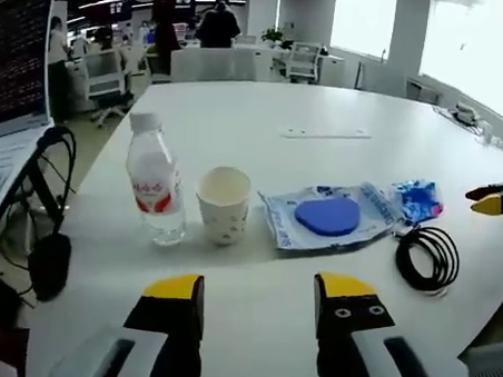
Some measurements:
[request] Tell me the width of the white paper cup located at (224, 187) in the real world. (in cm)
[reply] About 5.3 cm.
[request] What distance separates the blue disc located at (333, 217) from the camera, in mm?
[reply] About 334 mm.
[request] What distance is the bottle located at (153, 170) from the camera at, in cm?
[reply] About 21.7 cm.
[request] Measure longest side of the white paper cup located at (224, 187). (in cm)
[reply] About 9.9 cm.
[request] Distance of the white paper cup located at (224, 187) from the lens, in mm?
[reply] About 287 mm.
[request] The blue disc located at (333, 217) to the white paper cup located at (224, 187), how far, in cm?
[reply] About 16.7 cm.
